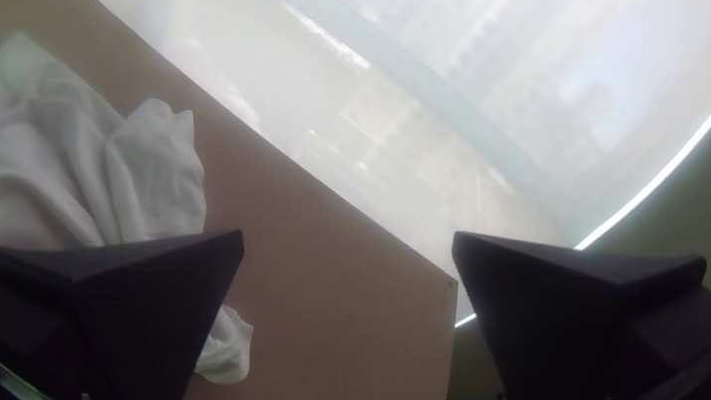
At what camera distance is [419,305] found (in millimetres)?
509

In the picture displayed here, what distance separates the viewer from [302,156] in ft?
2.658

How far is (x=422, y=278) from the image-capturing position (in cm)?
55.3

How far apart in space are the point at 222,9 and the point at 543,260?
2.713ft

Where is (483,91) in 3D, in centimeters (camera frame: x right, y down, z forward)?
(25.2, -20.5, 60.6)

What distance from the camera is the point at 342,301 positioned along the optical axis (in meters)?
0.436

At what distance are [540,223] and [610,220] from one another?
0.627ft

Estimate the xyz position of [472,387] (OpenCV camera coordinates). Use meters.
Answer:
(0.466, 0.774, 1.169)

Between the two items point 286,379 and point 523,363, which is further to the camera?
point 286,379

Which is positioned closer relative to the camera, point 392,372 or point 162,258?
point 162,258

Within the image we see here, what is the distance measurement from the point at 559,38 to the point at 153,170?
688 mm

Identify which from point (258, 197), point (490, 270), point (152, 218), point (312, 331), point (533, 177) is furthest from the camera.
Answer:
point (533, 177)

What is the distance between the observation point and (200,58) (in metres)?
0.747

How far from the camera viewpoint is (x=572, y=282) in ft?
0.180

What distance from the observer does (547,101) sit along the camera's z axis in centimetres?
57.3

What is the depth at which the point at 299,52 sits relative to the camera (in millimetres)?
674

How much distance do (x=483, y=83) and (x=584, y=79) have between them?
214 millimetres

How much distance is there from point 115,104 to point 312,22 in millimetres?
428

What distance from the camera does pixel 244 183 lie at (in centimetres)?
45.8

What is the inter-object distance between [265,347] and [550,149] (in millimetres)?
630

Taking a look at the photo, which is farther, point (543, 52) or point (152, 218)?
point (543, 52)

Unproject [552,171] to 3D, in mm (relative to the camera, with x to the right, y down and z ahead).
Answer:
(422, -48, 644)

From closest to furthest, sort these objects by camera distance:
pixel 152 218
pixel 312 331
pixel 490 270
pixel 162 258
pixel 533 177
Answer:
pixel 162 258
pixel 490 270
pixel 152 218
pixel 312 331
pixel 533 177
